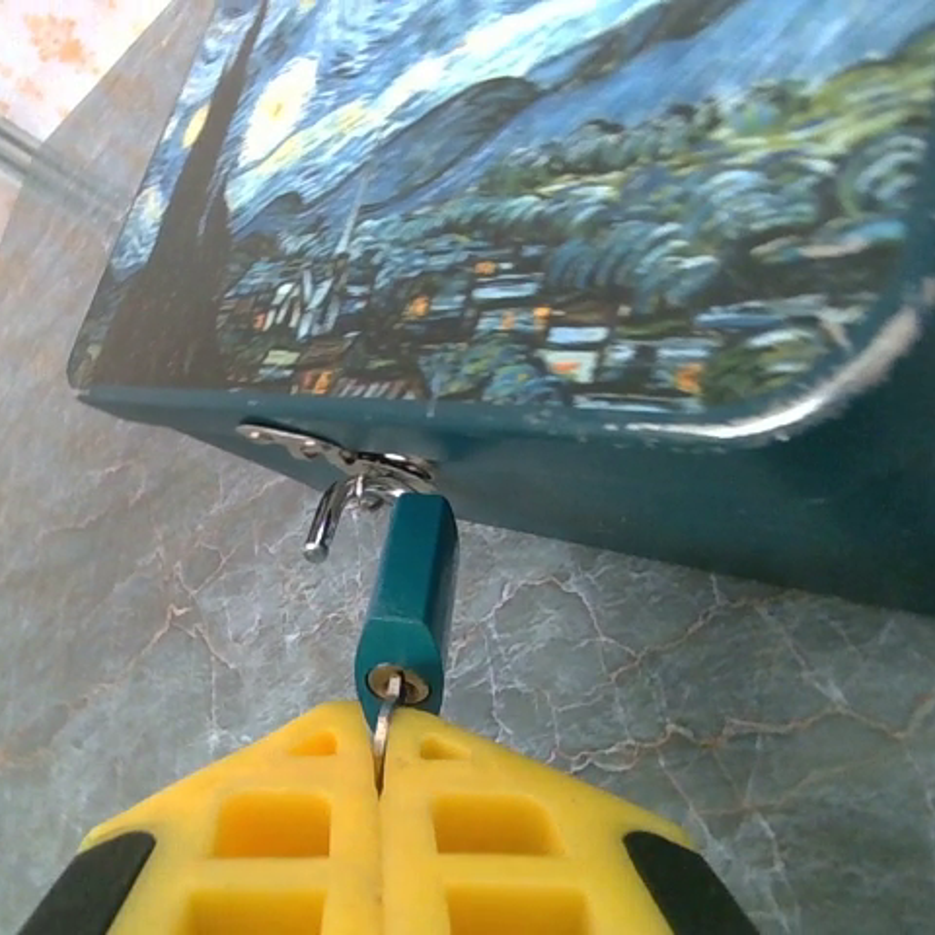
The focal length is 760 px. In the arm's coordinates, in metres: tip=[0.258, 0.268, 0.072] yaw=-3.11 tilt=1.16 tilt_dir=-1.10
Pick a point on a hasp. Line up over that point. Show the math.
Hasp: at (339, 452)
Where the gripper would land: (629, 789)
Error right in the picture ≈ -0.007 m
Error up in the picture ≈ 0.044 m
Picture right, in the arm's axes = (cos(yaw), sin(yaw)) = (cos(-3.11), sin(-3.11)) = (-1.000, -0.032)
Picture up, in the arm's axes = (-sin(yaw), cos(yaw)) = (0.032, -1.000)
Move = error right × picture right + error up × picture up = -0.007 × (-1.000, -0.032) + 0.044 × (0.032, -1.000) = (0.008, -0.044) m
Target = tip + move = (0.258, 0.268) + (0.008, -0.044) = (0.266, 0.224) m
Length of the move = √(0.008² + (-0.044)²) = 0.045 m
Lined up before moving (within 0.02 m)? 0.045 ≥ 0.02, so no
